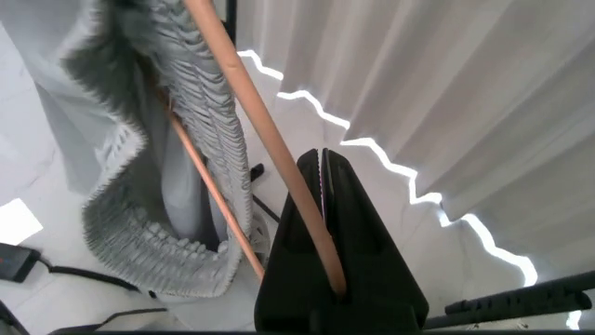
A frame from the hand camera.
Please report how much more distance separates the camera from the surface at x=62, y=301 than from the surface at x=561, y=295.
about 19.5in
Please report how much more distance separates the camera from the surface at x=416, y=116 than from the surface at x=498, y=102.
about 9.1in
Please report how much more distance separates the camera from the surface at x=278, y=198 than from the surface at x=435, y=59.
about 9.8in
